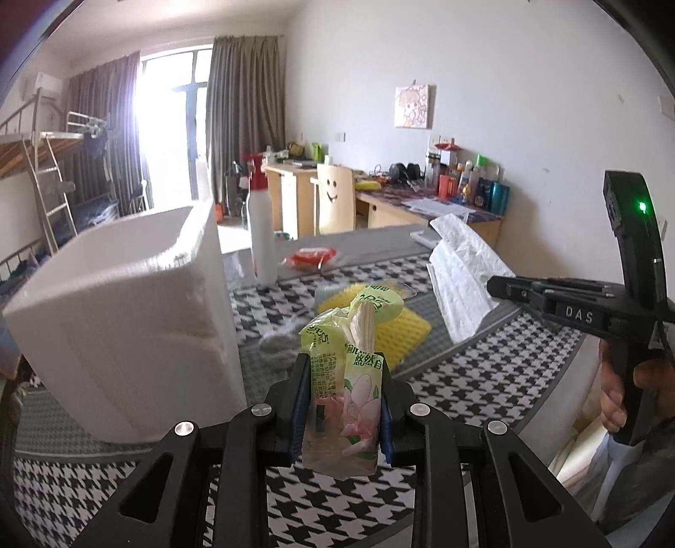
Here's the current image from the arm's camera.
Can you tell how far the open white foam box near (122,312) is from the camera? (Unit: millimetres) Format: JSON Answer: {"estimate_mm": 104}
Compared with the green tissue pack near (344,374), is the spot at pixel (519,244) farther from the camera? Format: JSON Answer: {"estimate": true}
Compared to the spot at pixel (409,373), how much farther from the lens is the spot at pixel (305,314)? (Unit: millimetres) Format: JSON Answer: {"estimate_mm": 80}
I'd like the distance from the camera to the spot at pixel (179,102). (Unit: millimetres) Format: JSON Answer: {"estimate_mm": 2335}
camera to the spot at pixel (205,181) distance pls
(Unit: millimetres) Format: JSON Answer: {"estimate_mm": 3134}
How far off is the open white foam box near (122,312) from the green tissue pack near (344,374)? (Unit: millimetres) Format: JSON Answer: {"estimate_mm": 121}
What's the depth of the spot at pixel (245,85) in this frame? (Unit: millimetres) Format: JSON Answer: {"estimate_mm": 2541}
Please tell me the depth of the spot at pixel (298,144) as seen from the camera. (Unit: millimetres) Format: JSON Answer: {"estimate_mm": 2837}
